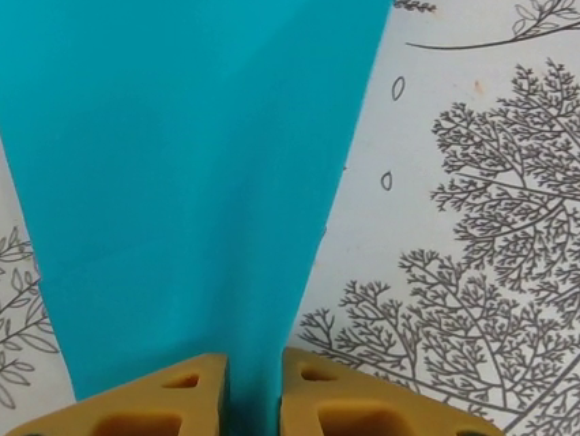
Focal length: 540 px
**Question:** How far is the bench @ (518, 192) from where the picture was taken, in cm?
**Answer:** 11.0 cm

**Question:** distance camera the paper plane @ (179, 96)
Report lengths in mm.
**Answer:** 111 mm

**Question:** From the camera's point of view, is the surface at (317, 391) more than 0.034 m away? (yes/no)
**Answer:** yes

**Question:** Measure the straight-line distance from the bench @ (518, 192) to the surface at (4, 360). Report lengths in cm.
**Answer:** 10.5 cm

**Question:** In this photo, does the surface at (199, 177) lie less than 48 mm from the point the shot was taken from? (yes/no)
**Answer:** no

